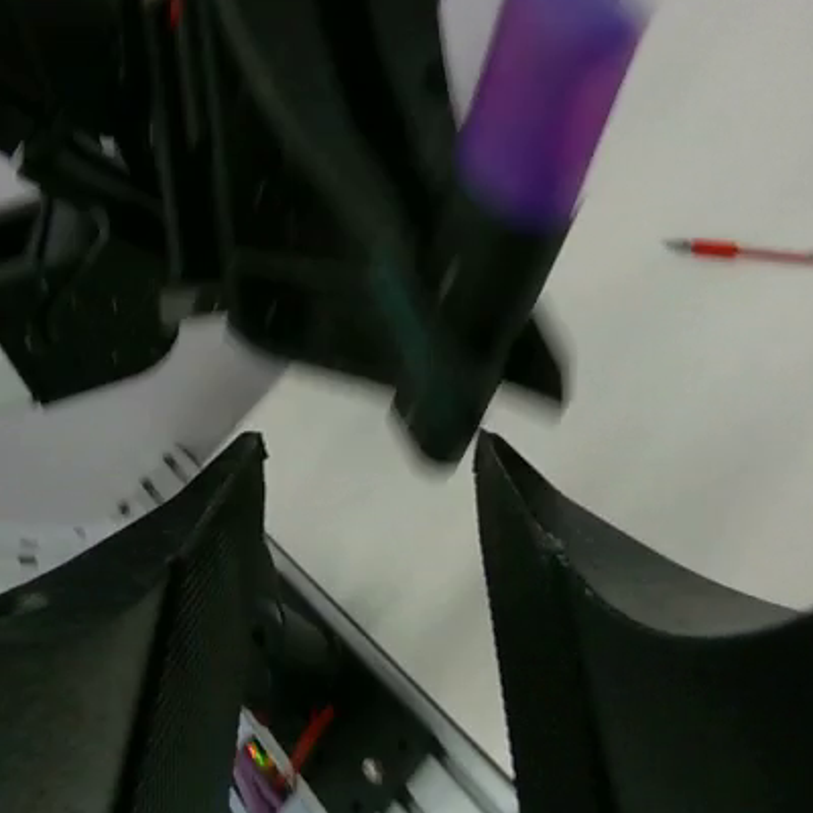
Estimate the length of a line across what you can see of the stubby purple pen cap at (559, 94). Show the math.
Real size ~ 2.2 cm
Opposite edges: (481, 69), (609, 111)
Size in the image = sqrt((609 - 481)**2 + (111 - 69)**2) = 135 px
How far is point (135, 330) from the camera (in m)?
0.286
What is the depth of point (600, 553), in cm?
9.1
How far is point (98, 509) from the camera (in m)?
0.735
